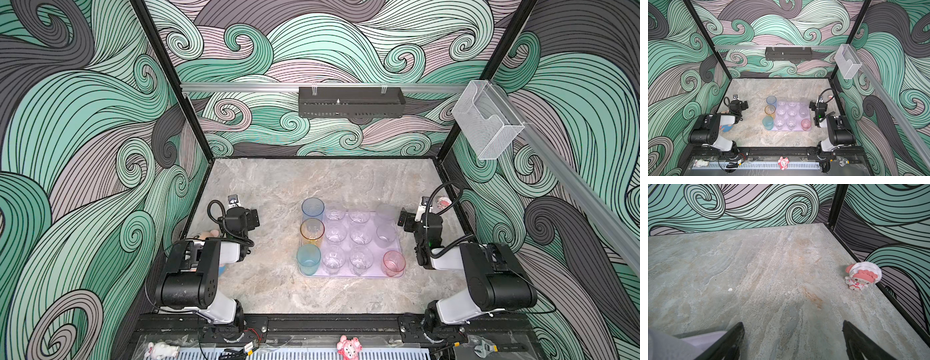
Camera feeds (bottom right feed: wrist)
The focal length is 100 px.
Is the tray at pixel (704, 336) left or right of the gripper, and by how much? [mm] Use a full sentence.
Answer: To be in line with the tray at pixel (704, 336), the fingertips should slide 132 millimeters to the left.
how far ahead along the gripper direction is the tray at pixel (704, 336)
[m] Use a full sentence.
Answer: Only counting the approach direction, the tray at pixel (704, 336) is forward of the fingertip plane by 0.031 meters.
